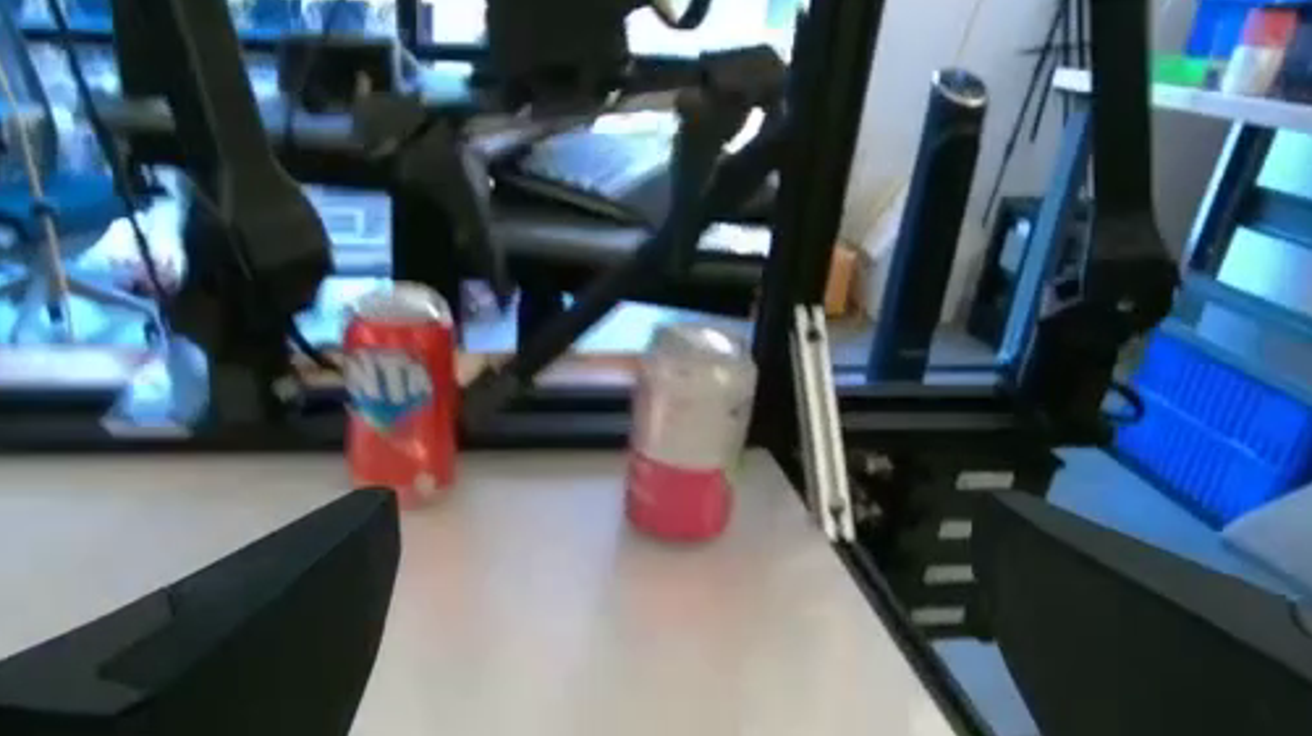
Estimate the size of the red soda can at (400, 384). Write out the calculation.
Physical size ≈ 13.2 cm
Edges: (397, 284), (404, 503)
Apparent size = √((404 - 397)² + (503 - 284)²) = 219 px
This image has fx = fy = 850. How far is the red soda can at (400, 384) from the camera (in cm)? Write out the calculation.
Depth = focal length · physical size / apparent size = 850 · 13.2 / 219 = 51.2 cm
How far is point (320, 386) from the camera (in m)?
0.615
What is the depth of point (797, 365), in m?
0.575
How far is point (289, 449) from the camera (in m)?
0.574
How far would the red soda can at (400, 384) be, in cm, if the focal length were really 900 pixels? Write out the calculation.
Depth = focal length · physical size / apparent size = 900 · 13.2 / 219 = 54.2 cm
